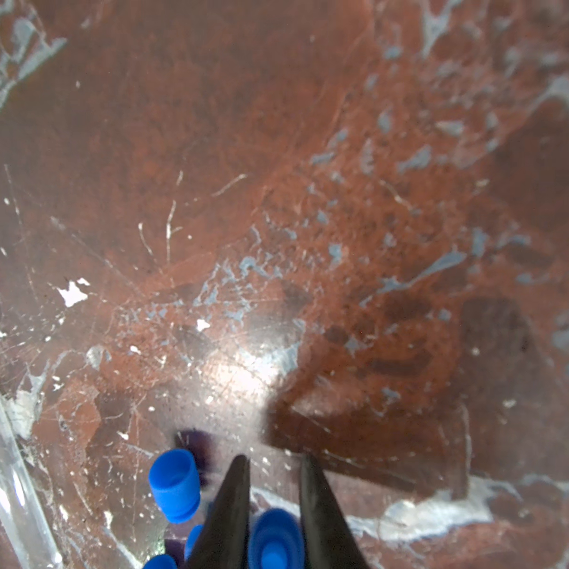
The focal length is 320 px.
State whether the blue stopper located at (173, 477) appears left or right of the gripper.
Left.

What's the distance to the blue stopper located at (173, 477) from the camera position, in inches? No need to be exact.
Around 4 in.

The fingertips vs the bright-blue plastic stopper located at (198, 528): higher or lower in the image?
Higher.

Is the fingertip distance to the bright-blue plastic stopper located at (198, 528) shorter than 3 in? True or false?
True.

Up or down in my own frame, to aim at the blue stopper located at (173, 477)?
Down.

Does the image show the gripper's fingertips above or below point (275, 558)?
Above.

